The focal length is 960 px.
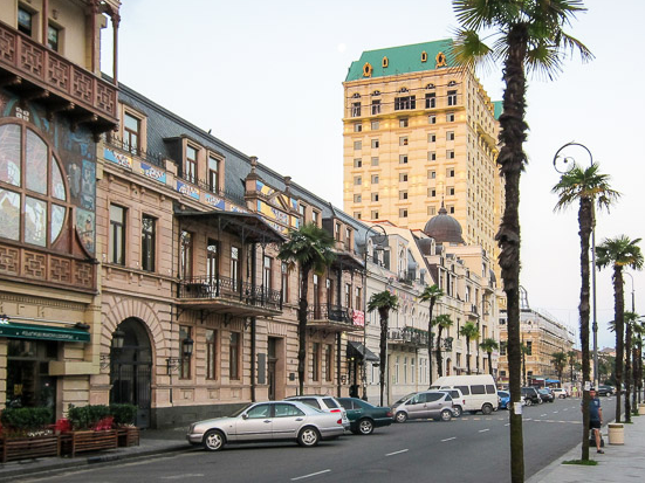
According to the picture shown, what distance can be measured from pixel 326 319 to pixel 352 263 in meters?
5.94

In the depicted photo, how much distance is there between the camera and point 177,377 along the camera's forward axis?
37389 millimetres

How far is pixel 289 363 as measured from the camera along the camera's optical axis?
4844 centimetres

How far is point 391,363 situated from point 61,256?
140 feet

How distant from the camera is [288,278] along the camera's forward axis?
162 ft

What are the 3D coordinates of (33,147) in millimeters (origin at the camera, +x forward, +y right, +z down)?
(27867, -8382, -2716)

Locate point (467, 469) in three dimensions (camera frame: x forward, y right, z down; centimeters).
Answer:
(2284, 343, 540)

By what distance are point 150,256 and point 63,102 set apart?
29.3ft

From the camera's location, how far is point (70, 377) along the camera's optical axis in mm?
30099

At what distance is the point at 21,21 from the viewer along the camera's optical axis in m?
28.5

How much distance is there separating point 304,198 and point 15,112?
93.0 feet

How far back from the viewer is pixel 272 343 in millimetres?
47582

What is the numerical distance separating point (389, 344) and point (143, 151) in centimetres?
3588

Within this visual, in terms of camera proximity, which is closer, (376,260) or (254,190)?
(254,190)

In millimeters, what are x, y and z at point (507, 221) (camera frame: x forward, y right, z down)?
(14391, 2774, -299)

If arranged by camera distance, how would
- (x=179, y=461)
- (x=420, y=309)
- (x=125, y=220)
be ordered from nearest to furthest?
1. (x=179, y=461)
2. (x=125, y=220)
3. (x=420, y=309)

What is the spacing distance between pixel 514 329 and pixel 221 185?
93.7 ft

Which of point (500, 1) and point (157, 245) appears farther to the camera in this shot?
point (157, 245)

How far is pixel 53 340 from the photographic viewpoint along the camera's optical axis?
95.6 feet

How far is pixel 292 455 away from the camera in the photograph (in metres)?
26.7

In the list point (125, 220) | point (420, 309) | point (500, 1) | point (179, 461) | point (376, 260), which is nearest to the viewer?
point (500, 1)

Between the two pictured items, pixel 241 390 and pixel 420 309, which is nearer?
pixel 241 390

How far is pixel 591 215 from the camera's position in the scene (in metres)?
29.8
